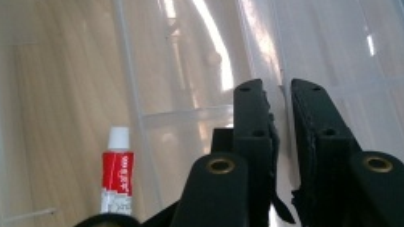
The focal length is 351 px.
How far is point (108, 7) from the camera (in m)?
0.29
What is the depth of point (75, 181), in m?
0.24
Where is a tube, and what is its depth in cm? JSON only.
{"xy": [116, 173], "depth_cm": 23.4}
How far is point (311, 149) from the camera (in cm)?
8.2
